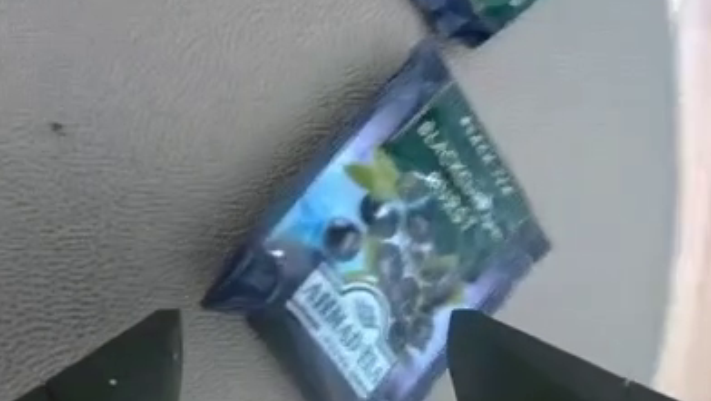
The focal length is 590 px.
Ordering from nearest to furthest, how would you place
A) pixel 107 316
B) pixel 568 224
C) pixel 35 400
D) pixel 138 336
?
pixel 35 400 < pixel 138 336 < pixel 107 316 < pixel 568 224

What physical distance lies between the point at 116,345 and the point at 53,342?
32 mm

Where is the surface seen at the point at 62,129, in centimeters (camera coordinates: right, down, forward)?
(-5.5, -1.3, 10.4)

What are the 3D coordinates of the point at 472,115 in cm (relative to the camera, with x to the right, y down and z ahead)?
(2.5, -1.9, 13.7)

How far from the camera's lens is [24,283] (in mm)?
101

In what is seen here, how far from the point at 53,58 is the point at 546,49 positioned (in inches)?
4.65

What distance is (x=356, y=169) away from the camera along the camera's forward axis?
122 mm

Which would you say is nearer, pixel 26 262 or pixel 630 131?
pixel 26 262

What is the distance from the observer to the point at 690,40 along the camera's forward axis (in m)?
0.187

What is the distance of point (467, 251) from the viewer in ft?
0.454

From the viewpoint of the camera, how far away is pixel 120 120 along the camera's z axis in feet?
0.357

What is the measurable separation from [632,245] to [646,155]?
0.026m

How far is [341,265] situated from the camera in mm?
121

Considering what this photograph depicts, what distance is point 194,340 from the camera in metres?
0.117

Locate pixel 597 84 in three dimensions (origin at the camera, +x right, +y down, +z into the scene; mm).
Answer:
(63, -30, 169)

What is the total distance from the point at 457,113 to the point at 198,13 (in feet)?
0.195

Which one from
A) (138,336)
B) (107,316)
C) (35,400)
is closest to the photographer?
(35,400)

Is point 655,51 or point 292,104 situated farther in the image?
point 655,51

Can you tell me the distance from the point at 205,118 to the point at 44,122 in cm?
3.1

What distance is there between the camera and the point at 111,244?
0.356ft

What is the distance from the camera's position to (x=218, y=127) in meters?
0.118

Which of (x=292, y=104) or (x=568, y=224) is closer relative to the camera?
(x=292, y=104)

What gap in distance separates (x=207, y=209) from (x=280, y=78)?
32 millimetres
